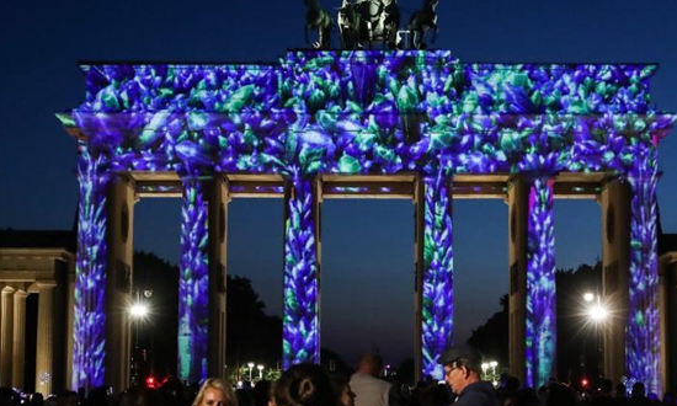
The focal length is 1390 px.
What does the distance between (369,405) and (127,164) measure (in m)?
45.5

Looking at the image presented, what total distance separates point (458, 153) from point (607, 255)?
334 inches

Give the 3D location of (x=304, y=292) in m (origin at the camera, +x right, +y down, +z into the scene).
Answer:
(-1.37, 3.61, 56.32)

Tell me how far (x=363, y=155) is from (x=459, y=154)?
12.9 feet

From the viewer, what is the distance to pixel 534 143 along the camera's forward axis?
56652 millimetres

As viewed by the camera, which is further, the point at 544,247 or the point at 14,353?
the point at 14,353

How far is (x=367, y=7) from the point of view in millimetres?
58316

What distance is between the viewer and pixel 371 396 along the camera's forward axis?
1241 centimetres

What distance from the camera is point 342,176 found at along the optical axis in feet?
193

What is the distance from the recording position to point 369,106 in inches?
2238

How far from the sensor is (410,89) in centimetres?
5704

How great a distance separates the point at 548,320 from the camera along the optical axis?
55540 millimetres

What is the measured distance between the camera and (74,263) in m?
66.0

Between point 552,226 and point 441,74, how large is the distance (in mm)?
7710

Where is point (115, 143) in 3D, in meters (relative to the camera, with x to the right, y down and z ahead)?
(-9.08, -2.42, 56.83)

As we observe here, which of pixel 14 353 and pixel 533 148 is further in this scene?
pixel 14 353

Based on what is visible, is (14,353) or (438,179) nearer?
(438,179)

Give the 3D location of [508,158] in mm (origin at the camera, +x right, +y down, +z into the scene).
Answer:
(6967, -1837, 56756)

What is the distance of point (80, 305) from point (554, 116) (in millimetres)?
20726

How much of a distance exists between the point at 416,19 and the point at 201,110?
9.73m

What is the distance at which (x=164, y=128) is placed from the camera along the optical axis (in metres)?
56.9
